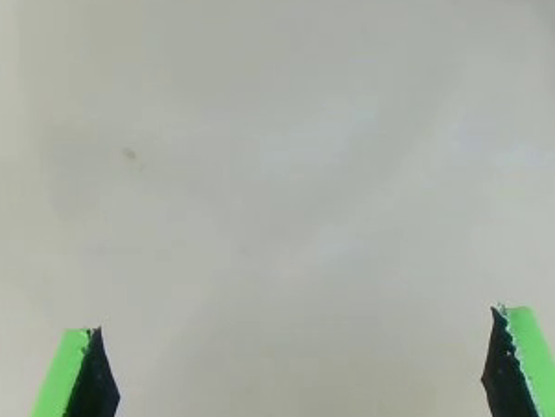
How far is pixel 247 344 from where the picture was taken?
15.34 inches

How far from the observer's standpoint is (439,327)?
1.231ft

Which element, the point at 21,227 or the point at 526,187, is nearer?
the point at 526,187

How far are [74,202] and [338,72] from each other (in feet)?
0.60

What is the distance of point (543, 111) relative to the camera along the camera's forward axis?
14.79 inches

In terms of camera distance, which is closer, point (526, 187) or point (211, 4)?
point (526, 187)

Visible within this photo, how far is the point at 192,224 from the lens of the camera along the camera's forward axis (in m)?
0.40

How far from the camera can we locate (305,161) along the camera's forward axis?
0.39m

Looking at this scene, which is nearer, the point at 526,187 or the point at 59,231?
the point at 526,187

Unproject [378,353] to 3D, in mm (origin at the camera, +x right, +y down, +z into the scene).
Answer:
(58, 84, 379)

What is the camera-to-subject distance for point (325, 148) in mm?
392

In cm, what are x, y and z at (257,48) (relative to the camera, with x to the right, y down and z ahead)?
(-1.3, -9.8, 40.3)

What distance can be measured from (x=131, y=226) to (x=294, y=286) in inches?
4.18

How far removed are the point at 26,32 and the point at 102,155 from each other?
0.11 m

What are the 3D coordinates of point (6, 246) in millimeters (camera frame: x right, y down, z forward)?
(-178, 27, 416)

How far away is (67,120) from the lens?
0.42 meters

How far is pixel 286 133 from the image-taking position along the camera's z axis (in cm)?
39.6

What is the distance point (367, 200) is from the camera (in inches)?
15.22

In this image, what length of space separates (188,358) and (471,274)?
0.17 m

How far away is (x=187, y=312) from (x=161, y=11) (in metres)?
0.19

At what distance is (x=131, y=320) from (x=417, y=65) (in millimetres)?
232
